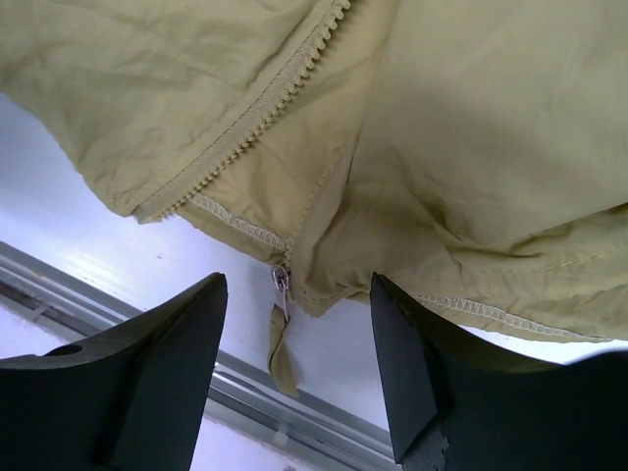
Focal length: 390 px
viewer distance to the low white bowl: not found
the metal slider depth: 17 cm
